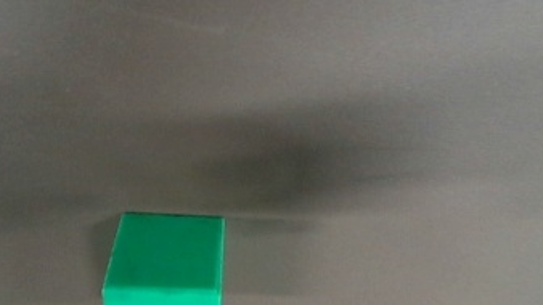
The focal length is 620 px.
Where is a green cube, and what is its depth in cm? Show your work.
Position in the image: (163, 286)
Edges: (103, 290), (220, 293)
Apparent span = sqrt((220 - 103)^2 + (293 - 290)^2) = 117 px
Real span: about 3.5 cm
Depth = focal length * real span / apparent span = 620 * 3.5 / 117 = 18.5 cm
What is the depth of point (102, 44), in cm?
18.1
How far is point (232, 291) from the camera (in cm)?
23.0
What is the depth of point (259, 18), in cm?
17.4
